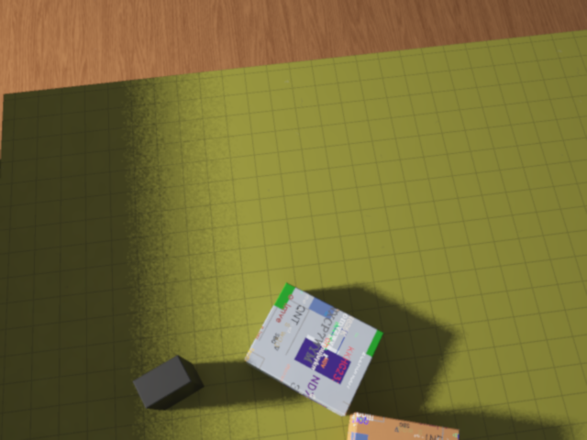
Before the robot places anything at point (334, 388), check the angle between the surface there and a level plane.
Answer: ~0 degrees
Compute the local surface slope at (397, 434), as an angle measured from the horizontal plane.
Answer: ~0 degrees
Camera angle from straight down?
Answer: ~20 degrees
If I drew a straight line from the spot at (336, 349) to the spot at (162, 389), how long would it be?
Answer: ~15 centimetres
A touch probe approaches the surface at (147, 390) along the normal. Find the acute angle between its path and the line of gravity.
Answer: ~0 degrees
